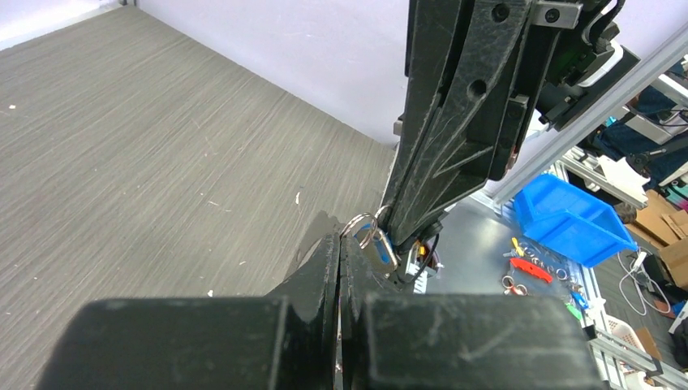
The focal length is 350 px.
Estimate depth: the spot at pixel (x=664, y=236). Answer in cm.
314.8cm or so.

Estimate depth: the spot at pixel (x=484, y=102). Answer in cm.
17.7cm or so.

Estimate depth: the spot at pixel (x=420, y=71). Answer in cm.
17.3cm or so.

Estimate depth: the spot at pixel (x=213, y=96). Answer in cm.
72.6cm or so.

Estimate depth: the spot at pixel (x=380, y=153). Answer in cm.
83.6cm or so.

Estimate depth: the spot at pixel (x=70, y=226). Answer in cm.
46.0cm or so.

